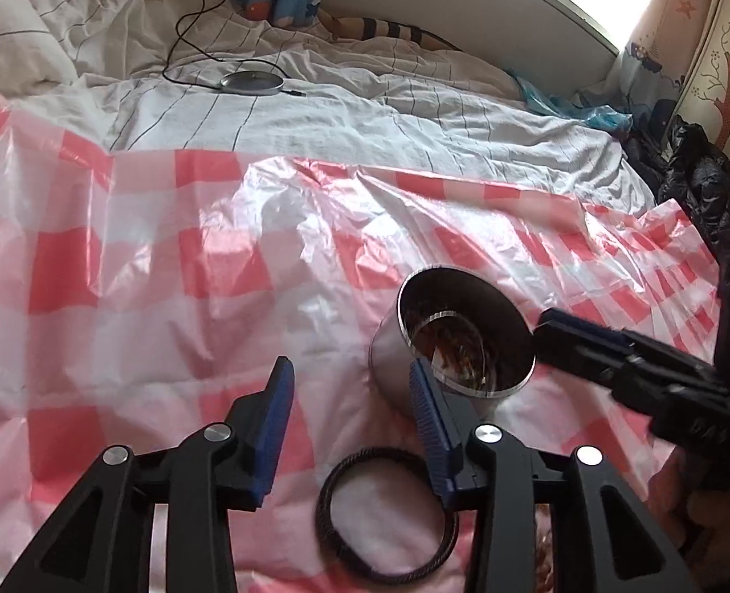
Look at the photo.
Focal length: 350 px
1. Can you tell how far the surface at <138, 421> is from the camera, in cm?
The surface at <138, 421> sits about 13.9 cm away.
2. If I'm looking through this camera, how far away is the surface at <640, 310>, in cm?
34.1 cm.
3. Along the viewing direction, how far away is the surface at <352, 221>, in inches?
About 11.6 in.
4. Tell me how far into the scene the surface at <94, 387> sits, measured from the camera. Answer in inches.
Depth: 5.2 in.
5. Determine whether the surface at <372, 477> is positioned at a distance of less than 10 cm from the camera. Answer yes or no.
no
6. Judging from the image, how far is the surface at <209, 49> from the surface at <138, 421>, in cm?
Just about 64.9 cm.
